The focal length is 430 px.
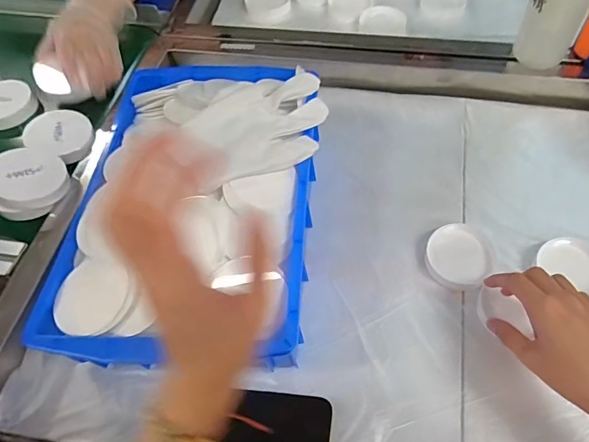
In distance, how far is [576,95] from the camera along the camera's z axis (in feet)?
1.928

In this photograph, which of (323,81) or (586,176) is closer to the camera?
(586,176)

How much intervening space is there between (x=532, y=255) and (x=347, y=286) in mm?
213

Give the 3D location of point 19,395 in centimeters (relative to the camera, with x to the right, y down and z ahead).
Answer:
(-25.7, 16.6, 42.4)

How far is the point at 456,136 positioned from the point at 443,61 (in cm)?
12.2

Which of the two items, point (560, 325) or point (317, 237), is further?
point (317, 237)

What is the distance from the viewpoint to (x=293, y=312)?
361 mm

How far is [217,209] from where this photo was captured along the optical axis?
0.415 meters

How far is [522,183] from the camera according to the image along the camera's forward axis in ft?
1.695

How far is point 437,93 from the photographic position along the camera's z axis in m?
0.626

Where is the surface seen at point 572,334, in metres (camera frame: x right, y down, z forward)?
(0.218, 0.088, 0.306)

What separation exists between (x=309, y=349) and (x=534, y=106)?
46.2 centimetres

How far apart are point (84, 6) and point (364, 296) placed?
555mm

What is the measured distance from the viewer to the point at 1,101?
24.66 inches

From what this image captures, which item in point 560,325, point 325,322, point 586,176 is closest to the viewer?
point 560,325

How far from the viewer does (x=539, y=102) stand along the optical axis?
1.981 feet

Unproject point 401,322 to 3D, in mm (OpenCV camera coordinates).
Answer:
(115, 108, 436)

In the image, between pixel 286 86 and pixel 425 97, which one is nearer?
pixel 286 86

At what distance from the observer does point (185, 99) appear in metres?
0.506

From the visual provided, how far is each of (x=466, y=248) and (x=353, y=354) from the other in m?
0.179

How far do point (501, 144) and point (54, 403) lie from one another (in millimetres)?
594

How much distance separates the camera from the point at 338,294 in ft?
1.515

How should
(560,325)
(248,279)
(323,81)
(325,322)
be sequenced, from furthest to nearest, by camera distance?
(323,81), (325,322), (560,325), (248,279)
